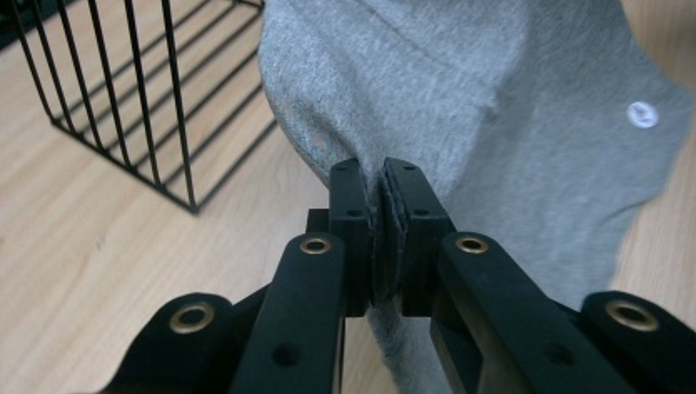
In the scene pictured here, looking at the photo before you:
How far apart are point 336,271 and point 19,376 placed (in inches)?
8.55

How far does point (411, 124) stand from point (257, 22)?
0.244 m

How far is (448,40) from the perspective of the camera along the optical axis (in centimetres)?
16.5

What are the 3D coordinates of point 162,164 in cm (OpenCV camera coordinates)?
(-12.8, -2.2, 24.9)

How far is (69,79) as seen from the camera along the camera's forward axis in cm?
30.6

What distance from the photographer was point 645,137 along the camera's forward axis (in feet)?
0.719

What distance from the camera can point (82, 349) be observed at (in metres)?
0.189

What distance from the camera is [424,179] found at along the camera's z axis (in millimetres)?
102

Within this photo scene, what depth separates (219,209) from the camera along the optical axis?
22.6 centimetres

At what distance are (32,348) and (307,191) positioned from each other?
17.0 centimetres

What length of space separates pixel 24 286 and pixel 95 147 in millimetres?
102

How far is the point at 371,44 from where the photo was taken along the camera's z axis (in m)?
0.149

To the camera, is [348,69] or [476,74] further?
[476,74]

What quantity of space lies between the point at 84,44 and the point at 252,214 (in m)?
0.263

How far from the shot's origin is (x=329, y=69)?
12.4cm

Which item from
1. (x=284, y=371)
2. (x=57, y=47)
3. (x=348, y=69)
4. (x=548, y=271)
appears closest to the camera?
(x=284, y=371)

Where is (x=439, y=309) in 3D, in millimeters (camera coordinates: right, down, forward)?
(20, 25, 80)

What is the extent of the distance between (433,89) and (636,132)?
154 millimetres

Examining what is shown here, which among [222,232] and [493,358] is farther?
[222,232]

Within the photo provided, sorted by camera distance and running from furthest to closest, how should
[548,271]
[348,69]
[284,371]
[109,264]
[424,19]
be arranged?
[109,264] > [548,271] > [424,19] > [348,69] > [284,371]

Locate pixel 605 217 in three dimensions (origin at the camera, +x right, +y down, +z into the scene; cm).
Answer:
(13.9, 1.1, 19.5)

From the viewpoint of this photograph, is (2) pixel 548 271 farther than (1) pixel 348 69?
Yes

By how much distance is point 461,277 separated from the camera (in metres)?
0.065
